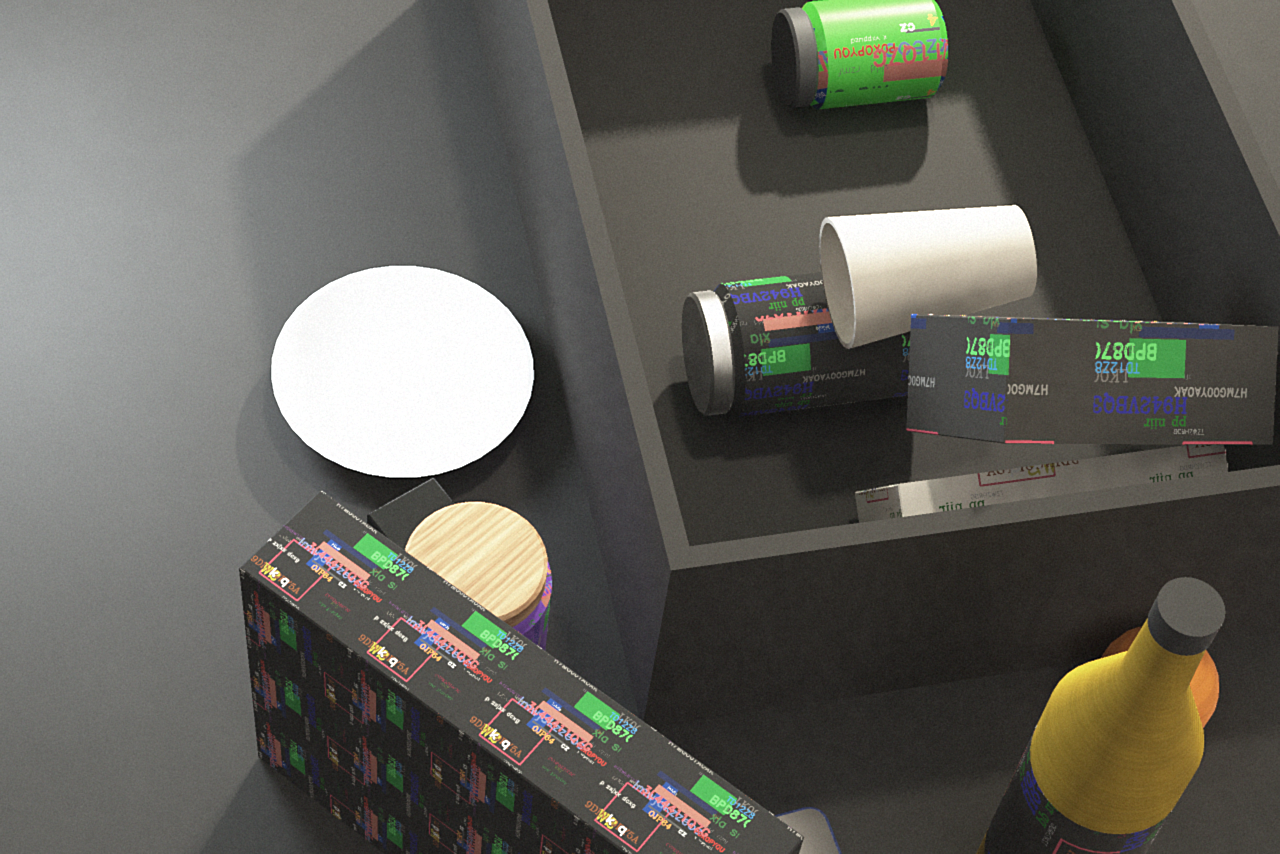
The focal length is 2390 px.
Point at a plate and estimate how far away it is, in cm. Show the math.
Location: (402, 371)
Edge pixels: (272, 371), (532, 371)
Span in pixels = 532 − 272 = 260 px
True span ≈ 15.4 cm
Depth = focal length × true span ÷ span in pixels = 2390 × 15.4 ÷ 260 = 141.6 cm
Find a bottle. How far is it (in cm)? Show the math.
Location: (1114, 740)
Edge pixels: (1050, 698), (1196, 769)
Span in pixels = √((1196 − 1050)² + (769 − 698)²) = 162 px
True span ≈ 7.4 cm
Depth = focal length × true span ÷ span in pixels = 2390 × 7.4 ÷ 162 = 109.2 cm
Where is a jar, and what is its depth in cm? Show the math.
Location: (858, 52)
Edge pixels: (772, 59), (947, 43)
Span in pixels = √((947 − 772)² + (59 − 43)²) = 176 px
True span ≈ 11.5 cm
Depth = focal length × true span ÷ span in pixels = 2390 × 11.5 ÷ 176 = 156.2 cm
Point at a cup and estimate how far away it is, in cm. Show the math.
Location: (922, 267)
Edge pixels: (823, 286), (1031, 235)
Span in pixels = √((1031 − 823)² + (286 − 235)²) = 214 px
True span ≈ 12.6 cm
Depth = focal length × true span ÷ span in pixels = 2390 × 12.6 ÷ 214 = 140.7 cm
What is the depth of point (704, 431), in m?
1.44
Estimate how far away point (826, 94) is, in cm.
155.6
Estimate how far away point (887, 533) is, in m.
1.21
